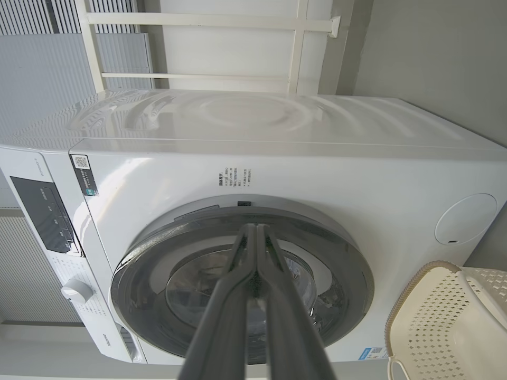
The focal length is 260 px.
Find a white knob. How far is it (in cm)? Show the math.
Pixel: (75, 291)
Edges: (66, 283), (87, 300)
Size in the image = sqrt((87 - 66)**2 + (300 - 283)**2) = 27 px
Actual size ~ 4.9 cm
Depth = focal length * actual size / size in the image = 260 * 4.9 / 27 = 47.2 cm
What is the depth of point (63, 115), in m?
0.441
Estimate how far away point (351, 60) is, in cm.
87.8
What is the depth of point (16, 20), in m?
0.863
